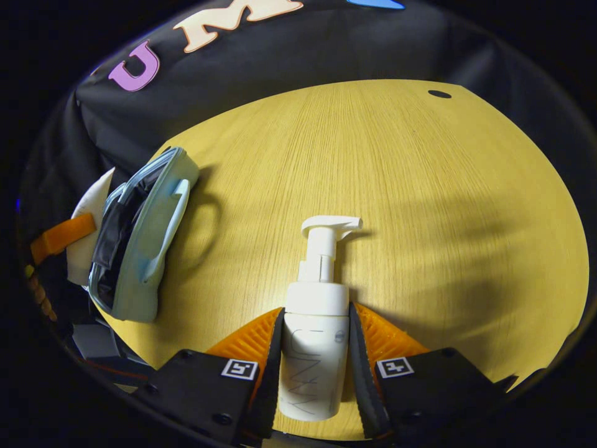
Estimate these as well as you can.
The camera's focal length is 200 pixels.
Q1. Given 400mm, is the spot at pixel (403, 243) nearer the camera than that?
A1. Yep.

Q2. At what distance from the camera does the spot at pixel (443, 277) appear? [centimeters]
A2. ~12.2cm.

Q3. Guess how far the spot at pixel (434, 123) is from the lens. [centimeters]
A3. ~21.5cm.

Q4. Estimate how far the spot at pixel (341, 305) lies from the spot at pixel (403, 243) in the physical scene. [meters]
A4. ~0.080m.

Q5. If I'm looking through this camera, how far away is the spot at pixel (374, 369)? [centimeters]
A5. ~6.1cm.

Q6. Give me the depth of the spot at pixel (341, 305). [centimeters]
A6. ~11.8cm.

